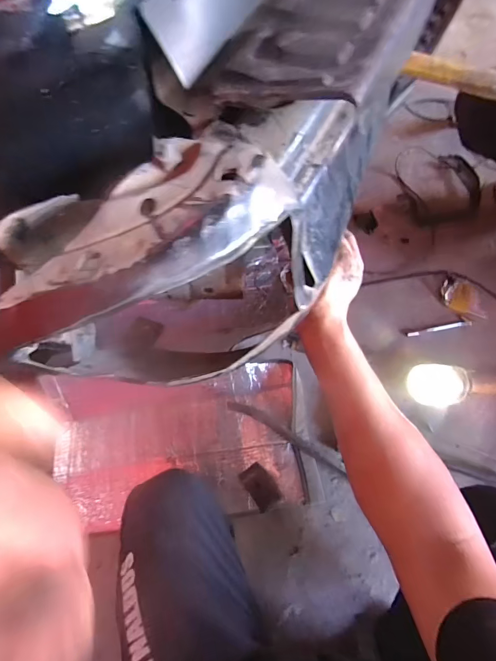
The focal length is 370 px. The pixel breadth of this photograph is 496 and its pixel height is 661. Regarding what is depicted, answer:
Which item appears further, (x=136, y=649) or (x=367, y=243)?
(x=367, y=243)

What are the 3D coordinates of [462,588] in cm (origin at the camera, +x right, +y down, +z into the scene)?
(16.9, 20.3, 29.1)

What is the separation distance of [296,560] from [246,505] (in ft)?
0.46

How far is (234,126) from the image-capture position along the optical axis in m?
0.30

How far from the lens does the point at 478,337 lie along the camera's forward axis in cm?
90.6

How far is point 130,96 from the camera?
0.820 ft

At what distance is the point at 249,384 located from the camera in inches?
34.26

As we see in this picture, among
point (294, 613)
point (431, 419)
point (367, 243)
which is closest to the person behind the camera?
point (294, 613)

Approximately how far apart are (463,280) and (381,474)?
763 millimetres

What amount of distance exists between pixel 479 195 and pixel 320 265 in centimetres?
100.3

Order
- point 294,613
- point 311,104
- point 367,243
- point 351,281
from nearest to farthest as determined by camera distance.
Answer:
point 311,104 → point 351,281 → point 294,613 → point 367,243

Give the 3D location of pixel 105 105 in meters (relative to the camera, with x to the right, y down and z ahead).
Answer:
(-0.092, -0.146, 0.245)

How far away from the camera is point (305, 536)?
75.2 cm

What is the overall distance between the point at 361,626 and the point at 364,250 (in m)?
0.86

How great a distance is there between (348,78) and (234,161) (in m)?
0.08

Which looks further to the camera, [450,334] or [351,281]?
[450,334]

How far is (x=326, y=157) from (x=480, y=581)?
37.0 cm

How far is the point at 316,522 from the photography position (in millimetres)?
755

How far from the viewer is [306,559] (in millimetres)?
735

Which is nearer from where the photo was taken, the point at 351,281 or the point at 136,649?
the point at 351,281

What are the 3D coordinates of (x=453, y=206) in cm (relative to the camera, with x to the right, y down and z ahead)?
(59.8, -36.0, 108.9)

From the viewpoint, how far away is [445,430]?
81.3 centimetres

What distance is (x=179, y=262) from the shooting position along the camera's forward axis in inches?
7.64
